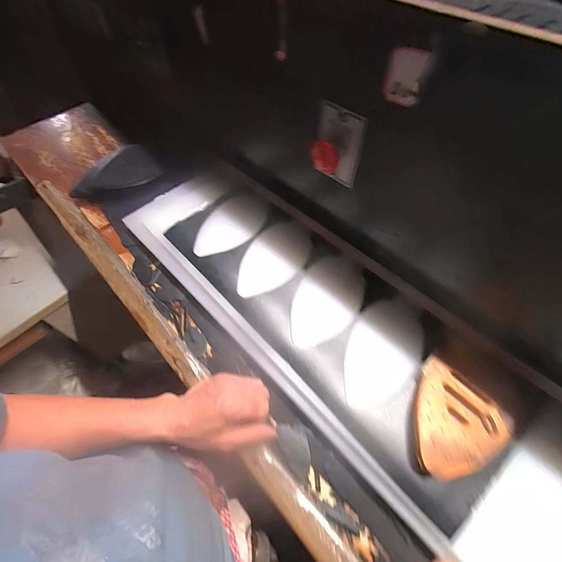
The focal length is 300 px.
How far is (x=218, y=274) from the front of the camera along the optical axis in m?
0.491

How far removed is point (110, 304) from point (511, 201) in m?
1.072

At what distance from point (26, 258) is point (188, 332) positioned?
2.083ft

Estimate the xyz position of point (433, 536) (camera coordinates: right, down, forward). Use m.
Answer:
(0.162, 0.271, 0.321)

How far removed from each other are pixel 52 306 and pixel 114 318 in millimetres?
279

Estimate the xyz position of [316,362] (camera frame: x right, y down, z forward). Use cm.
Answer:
(4.8, 11.1, 41.4)

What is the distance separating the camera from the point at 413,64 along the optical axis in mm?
262

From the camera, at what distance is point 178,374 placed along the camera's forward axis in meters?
0.434

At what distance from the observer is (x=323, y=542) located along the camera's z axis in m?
0.333

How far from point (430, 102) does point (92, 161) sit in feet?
2.447

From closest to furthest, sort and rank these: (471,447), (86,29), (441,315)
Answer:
(471,447)
(441,315)
(86,29)

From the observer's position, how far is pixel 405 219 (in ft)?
1.267

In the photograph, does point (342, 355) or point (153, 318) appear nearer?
point (342, 355)

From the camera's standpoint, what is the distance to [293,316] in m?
0.446

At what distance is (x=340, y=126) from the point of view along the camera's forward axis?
1.151 feet

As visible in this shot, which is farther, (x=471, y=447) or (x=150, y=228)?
(x=150, y=228)

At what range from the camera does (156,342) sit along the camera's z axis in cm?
45.7

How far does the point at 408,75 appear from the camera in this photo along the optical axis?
0.269 meters

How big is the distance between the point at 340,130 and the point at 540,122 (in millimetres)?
198

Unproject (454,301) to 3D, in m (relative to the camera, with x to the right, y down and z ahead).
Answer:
(0.237, 0.029, 0.413)

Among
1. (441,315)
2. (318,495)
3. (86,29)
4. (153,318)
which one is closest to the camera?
(318,495)

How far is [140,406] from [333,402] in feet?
0.803

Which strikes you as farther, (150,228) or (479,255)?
(150,228)
